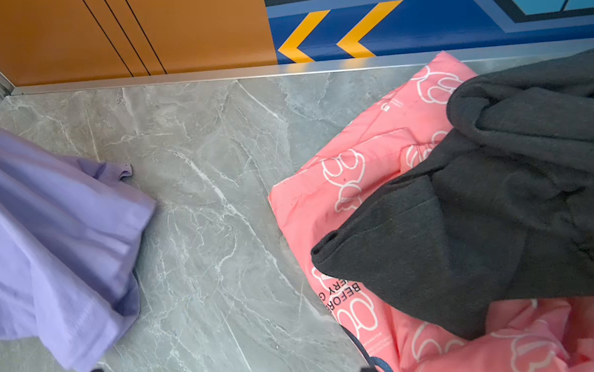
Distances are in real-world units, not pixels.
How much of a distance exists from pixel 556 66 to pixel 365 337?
0.225 m

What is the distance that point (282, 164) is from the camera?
0.402 metres

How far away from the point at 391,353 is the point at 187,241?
22.7 cm

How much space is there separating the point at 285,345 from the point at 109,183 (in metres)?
0.283

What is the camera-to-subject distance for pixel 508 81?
10.93 inches

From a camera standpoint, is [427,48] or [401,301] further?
[427,48]

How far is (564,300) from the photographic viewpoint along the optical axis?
257mm

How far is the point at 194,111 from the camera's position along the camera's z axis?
471 millimetres

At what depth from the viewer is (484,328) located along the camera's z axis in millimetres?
245

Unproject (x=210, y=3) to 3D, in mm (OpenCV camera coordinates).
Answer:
(-121, -233, 448)

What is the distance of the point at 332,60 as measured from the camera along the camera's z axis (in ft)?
1.657

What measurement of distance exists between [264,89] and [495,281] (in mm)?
340

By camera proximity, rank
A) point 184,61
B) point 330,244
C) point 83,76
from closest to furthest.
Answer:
point 330,244 → point 184,61 → point 83,76

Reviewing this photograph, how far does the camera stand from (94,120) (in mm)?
500

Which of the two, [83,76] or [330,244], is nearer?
[330,244]

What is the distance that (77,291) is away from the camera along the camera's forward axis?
26.9cm

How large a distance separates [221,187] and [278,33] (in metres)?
0.226

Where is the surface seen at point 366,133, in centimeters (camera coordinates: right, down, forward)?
(6.8, -5.1, 37.2)

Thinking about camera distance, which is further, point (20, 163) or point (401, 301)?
point (20, 163)

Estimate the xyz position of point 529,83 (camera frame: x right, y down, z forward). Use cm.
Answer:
(15.9, -6.7, 27.4)

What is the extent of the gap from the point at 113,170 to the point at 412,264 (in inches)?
14.80

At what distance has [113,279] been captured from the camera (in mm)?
323

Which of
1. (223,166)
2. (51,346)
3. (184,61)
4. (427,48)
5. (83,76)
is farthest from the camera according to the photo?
(83,76)
